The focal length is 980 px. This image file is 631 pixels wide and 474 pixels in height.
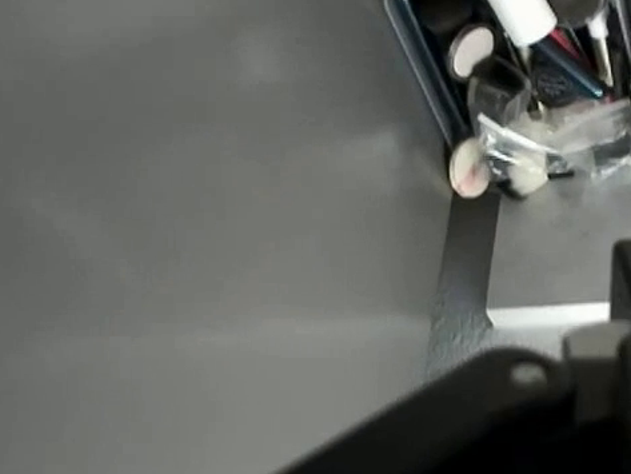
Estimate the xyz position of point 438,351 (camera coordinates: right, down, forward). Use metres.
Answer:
(0.089, 0.083, 0.705)

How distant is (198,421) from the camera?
0.43 m

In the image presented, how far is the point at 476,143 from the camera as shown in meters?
0.74

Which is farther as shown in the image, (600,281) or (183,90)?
(600,281)

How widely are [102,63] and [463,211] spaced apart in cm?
43.5

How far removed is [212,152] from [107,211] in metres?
0.08

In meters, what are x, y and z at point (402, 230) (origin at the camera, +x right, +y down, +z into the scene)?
(0.060, -0.005, 0.674)

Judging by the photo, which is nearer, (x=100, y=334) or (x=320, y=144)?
(x=100, y=334)

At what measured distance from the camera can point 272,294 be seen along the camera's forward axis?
501 millimetres

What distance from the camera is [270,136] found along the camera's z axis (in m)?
0.51

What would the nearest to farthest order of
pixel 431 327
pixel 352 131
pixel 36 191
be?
pixel 36 191 < pixel 352 131 < pixel 431 327

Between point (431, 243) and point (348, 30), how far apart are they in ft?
0.62

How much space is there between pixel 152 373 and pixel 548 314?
36.7cm

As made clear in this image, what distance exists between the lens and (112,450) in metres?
0.37

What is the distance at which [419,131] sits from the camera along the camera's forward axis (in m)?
0.72

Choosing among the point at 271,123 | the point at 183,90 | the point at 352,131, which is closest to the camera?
the point at 183,90

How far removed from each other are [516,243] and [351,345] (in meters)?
0.20

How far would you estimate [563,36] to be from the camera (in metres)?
0.64

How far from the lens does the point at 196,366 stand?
0.43 meters

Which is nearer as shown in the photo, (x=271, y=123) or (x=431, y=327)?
(x=271, y=123)

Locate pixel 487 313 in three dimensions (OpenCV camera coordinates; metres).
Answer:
(0.125, 0.056, 0.705)

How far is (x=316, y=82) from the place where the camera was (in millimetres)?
564

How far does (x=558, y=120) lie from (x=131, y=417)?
0.41 metres
